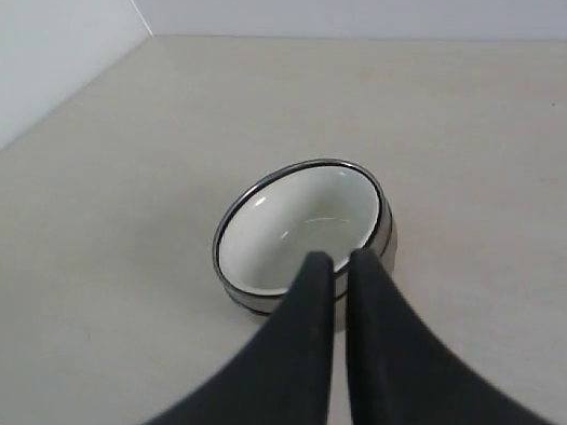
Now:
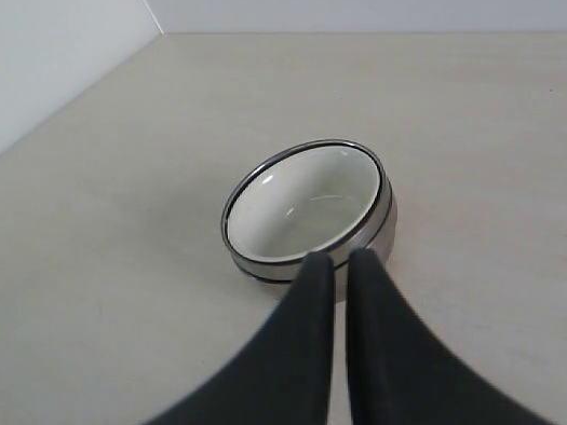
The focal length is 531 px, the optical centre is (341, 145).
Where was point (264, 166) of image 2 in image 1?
[256, 187]
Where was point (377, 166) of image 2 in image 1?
[376, 190]
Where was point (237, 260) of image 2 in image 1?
[228, 289]
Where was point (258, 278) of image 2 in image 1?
[251, 310]
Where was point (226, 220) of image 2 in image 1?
[217, 246]
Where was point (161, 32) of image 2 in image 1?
[150, 35]
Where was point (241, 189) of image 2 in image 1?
[233, 212]
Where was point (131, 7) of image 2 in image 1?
[120, 12]
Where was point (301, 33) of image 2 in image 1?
[295, 41]
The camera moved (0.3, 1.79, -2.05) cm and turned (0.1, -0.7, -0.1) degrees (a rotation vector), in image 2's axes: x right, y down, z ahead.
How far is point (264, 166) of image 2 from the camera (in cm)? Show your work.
Match in image 1: (256, 187)
Lens distortion: small
With the camera's turn undone = (256, 187) rotated by (-0.1, 0.7, 0.1) degrees = (263, 188)
Disparity in y = 188 - 166 = 22 px
Pixels from centre = 188 - 145 = 43 px
Depth = (focal length × move down - pixels from centre × move ahead) / disparity = (531 × 1.79 - 43 × (-2.05)) / 22 = (950.49 - (-88.15)) / 22 = 1038.64 / 22 = 47.2 cm
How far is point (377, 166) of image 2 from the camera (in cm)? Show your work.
Match in image 1: (376, 190)
Lens distortion: small
With the camera's turn undone = (376, 190) rotated by (-0.1, 0.7, 0.1) degrees = (382, 191)
Disparity in y = 191 - 166 = 25 px
Pixels from centre = 191 - 145 = 46 px
Depth = (focal length × move down - pixels from centre × move ahead) / disparity = (531 × 1.79 - 46 × (-2.05)) / 25 = (950.49 - (-94.3)) / 25 = 1044.79 / 25 = 41.8 cm
